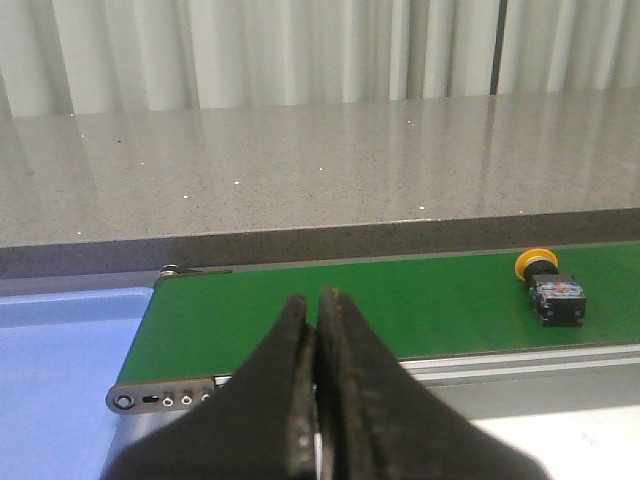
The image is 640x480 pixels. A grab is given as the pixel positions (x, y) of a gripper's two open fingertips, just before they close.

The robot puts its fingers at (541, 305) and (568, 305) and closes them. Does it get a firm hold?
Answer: No

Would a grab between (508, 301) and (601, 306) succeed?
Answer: Yes

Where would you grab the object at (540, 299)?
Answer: [[520, 304], [589, 306]]

